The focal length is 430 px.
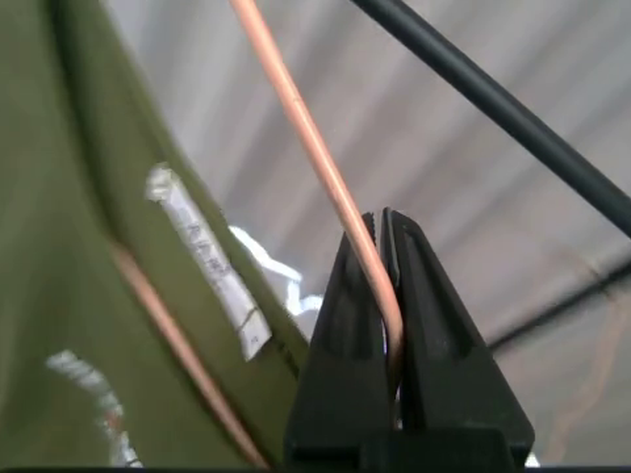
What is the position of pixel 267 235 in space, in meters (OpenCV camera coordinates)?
(-0.166, -0.002, 1.510)

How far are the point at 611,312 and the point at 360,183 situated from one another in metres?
0.793

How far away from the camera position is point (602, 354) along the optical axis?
1200 millimetres

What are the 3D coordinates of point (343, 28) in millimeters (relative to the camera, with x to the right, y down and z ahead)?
(69, -507, 1025)

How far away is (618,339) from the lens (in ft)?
3.785

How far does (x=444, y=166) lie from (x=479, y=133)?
0.124m

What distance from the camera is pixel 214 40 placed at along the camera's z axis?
1.194 metres

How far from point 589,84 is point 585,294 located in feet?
2.157

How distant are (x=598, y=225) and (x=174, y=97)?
4.201 ft

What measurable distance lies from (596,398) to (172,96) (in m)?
1.662

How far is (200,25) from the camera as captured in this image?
1.191 metres

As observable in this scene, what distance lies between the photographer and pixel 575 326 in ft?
3.886

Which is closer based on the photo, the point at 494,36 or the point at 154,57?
the point at 494,36

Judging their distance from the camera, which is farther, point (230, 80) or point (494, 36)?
point (230, 80)

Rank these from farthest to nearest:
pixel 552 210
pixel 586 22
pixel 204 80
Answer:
1. pixel 204 80
2. pixel 552 210
3. pixel 586 22

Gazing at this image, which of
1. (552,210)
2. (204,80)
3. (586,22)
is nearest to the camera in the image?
(586,22)

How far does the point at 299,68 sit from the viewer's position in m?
1.131

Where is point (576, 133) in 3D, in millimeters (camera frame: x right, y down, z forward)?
(592, -234, 922)

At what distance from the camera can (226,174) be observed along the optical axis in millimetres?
1434

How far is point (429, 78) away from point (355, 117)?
22.5 centimetres

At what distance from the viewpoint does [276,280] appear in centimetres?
147.9

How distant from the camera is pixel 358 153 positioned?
3.924 feet
